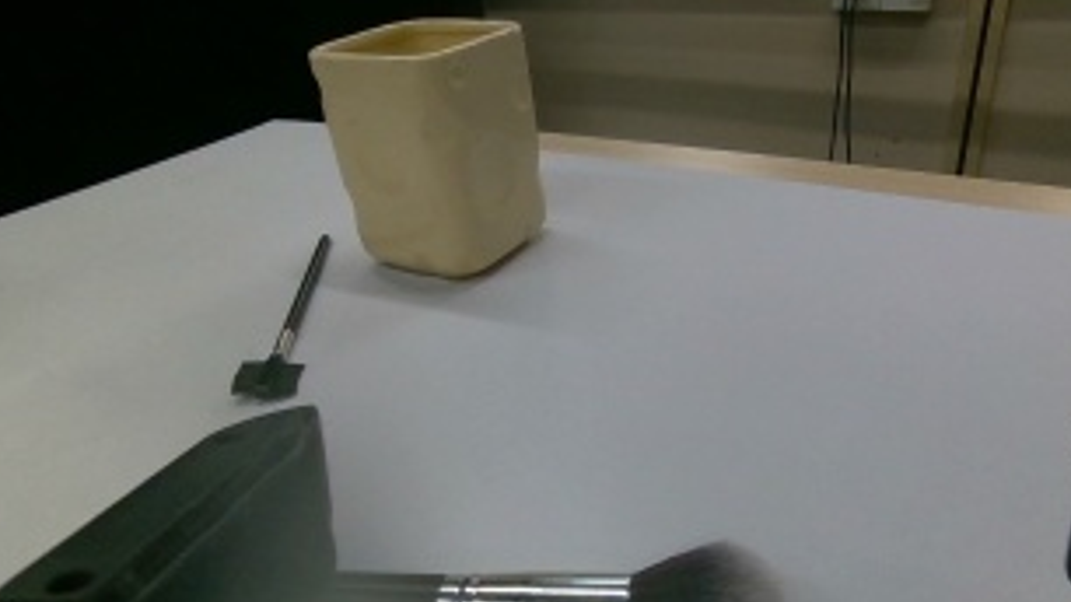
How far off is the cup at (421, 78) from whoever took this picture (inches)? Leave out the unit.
12.7
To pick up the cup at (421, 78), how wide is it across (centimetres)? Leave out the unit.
9.7
